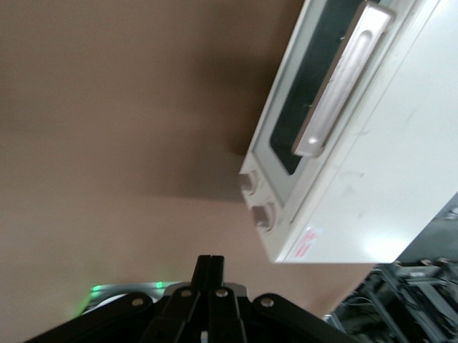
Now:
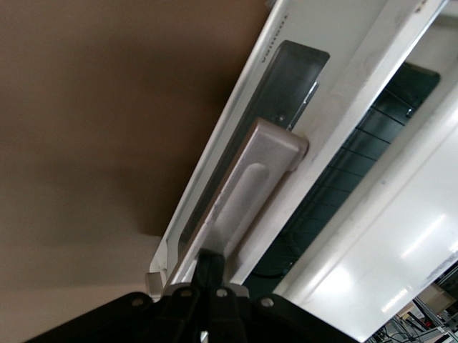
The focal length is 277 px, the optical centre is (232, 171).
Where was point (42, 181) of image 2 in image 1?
[165, 100]
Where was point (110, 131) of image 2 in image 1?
[209, 59]
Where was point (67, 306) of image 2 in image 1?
[177, 213]
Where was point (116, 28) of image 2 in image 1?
out of view
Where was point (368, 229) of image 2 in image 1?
[403, 60]
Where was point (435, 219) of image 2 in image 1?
out of view
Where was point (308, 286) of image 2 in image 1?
[361, 113]
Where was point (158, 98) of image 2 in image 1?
[242, 29]
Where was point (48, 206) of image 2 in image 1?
[167, 122]
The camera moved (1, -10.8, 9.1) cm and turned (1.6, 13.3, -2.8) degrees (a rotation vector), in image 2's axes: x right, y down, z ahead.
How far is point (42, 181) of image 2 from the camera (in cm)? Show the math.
Same point in image 1: (165, 100)
Lens distortion: small
Without the rotation = (165, 100) rotated by (-1.6, -13.3, 2.8) degrees = (96, 97)
Shift in y = 97 − 181 = -84 px
Pixels from centre = 97 − 171 = -74 px
Depth = (focal length × move down − pixels from centre × move ahead) ÷ shift = (277 × (-10.8) − (-74) × 9.1) ÷ (-84) = (-2991.6 − (-673.4)) ÷ (-84) = -2318.2 ÷ (-84) = 27.6 cm
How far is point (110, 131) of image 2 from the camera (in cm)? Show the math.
Same point in image 1: (209, 59)
Lens distortion: small
Without the rotation = (209, 59) rotated by (-1.6, -13.3, 2.8) degrees = (148, 60)
Shift in y = 60 − 131 = -71 px
Pixels from centre = 60 − 171 = -111 px
Depth = (focal length × move down − pixels from centre × move ahead) ÷ shift = (277 × (-10.8) − (-111) × 9.1) ÷ (-71) = (-2991.6 − (-1010.1)) ÷ (-71) = -1981.5 ÷ (-71) = 27.9 cm
